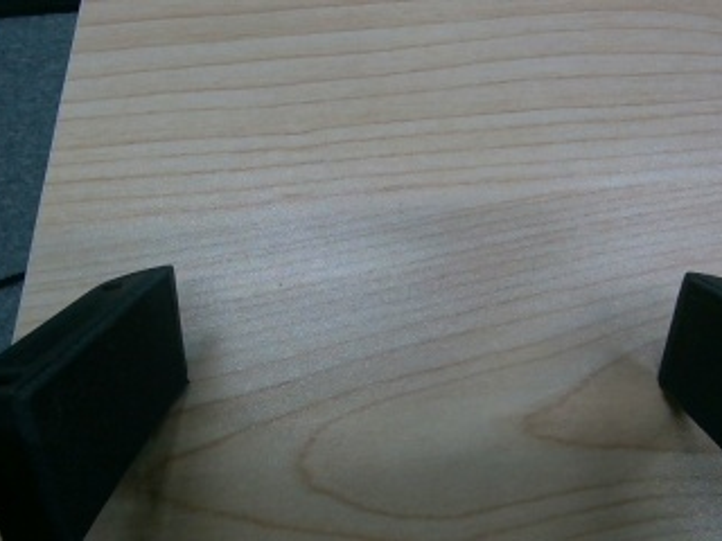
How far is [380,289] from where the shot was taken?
103mm

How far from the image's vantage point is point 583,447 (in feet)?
0.29

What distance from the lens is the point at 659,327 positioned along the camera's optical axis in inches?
3.87

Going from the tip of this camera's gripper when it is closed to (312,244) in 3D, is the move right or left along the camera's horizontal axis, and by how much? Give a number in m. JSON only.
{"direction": "left", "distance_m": 0.024}

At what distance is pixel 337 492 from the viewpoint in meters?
0.09

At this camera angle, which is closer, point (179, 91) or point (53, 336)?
point (53, 336)

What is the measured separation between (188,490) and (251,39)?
0.11m

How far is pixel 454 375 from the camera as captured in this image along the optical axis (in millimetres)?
95

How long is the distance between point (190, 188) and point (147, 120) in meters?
0.03

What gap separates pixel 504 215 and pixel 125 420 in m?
0.08

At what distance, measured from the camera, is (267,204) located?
4.43 inches

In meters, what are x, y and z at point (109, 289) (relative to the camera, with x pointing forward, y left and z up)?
(0.077, 0.039, -0.003)

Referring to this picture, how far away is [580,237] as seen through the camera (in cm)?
10.7

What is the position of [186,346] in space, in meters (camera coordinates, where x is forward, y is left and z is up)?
(0.099, 0.035, -0.015)

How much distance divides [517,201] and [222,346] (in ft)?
0.24

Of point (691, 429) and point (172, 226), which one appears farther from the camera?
point (172, 226)

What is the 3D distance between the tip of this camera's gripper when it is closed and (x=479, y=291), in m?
0.01

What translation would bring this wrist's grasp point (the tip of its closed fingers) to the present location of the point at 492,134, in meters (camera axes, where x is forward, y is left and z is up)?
(0.008, -0.019, 0.040)

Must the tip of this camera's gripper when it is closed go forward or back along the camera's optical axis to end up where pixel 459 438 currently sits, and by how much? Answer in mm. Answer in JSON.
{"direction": "back", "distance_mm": 22}

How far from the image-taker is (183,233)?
11.0cm

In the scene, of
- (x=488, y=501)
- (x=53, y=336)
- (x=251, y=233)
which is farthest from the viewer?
(x=251, y=233)

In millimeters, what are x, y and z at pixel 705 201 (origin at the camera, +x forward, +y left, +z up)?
(111, -80, 16)

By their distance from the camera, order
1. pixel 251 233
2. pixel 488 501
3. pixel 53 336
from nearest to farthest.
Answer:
pixel 53 336 → pixel 488 501 → pixel 251 233

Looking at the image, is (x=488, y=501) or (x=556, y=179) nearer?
(x=488, y=501)

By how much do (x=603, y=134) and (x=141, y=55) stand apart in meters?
0.12

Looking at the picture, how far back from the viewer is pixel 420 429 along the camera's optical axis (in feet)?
0.30

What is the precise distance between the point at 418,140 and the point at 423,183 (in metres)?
0.01
